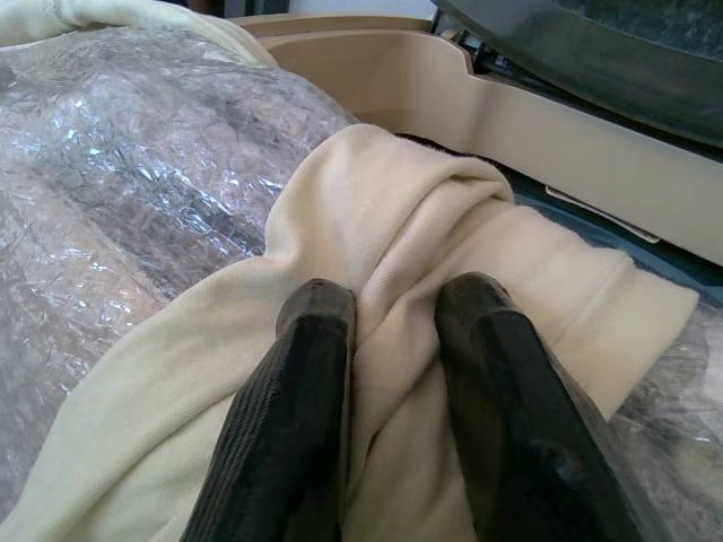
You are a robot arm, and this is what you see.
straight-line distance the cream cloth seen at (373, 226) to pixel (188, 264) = 4.8 cm
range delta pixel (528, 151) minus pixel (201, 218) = 30.2 cm
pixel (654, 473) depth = 8.5 cm
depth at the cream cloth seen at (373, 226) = 10.2 cm
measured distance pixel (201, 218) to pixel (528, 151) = 37.2 cm
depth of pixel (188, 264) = 11.3 cm
